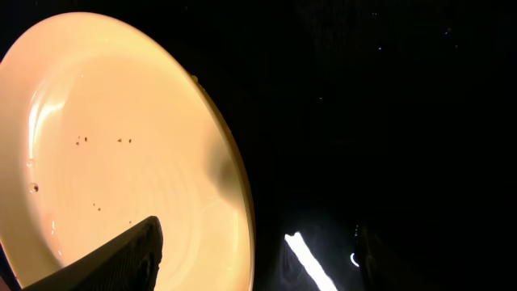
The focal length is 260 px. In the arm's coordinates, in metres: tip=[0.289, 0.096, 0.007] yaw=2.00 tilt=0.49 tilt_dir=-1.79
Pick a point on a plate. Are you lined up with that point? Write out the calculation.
Plate: at (119, 152)
Going straight down, the gripper lands at: (269, 224)
Offset right in the image: about -0.079 m
Offset up in the image: about 0.025 m
Image right, in the arm's axes = (cos(yaw), sin(yaw)) = (cos(2.00), sin(2.00)) = (-0.416, 0.909)
Image up, in the arm's axes = (-sin(yaw), cos(yaw)) = (-0.909, -0.416)
Move = offset right * image right + offset up * image up = -0.079 * (-0.416, 0.909) + 0.025 * (-0.909, -0.416) = (0.010, -0.082) m
Goal = tip + move = (0.289, 0.096) + (0.010, -0.082) = (0.299, 0.014) m
Length of the move = sqrt(0.010^2 + (-0.082)^2) = 0.083 m
Lined up (within 0.02 m)? 0.083 >= 0.02, so no
